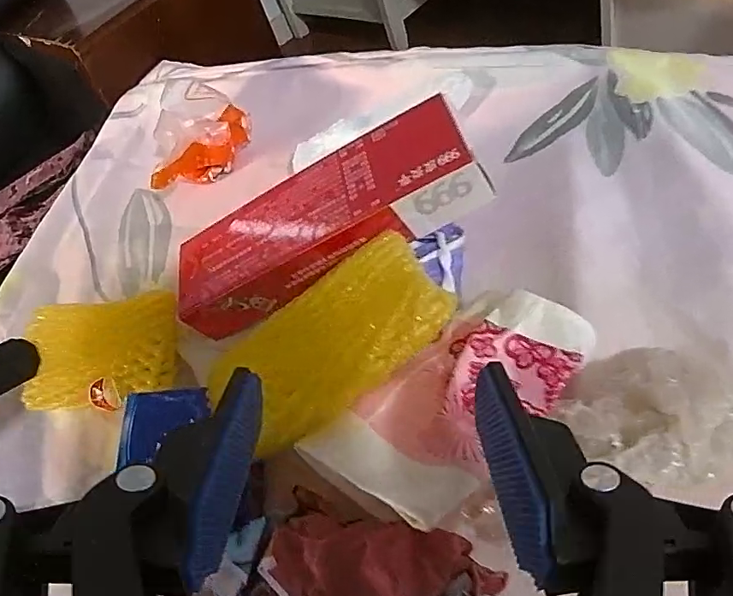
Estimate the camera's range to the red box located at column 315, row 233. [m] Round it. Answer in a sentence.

I'd estimate 0.20 m.

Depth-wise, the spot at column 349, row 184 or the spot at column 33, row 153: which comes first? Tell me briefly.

Should be the spot at column 349, row 184.

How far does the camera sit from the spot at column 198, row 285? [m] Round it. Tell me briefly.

Roughly 0.22 m from the viewpoint.

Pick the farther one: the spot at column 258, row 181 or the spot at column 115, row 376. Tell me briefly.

The spot at column 258, row 181, I'd say.

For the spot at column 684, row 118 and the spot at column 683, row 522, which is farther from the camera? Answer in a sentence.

I think the spot at column 684, row 118.

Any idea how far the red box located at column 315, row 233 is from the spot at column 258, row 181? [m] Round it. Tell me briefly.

Around 0.10 m.

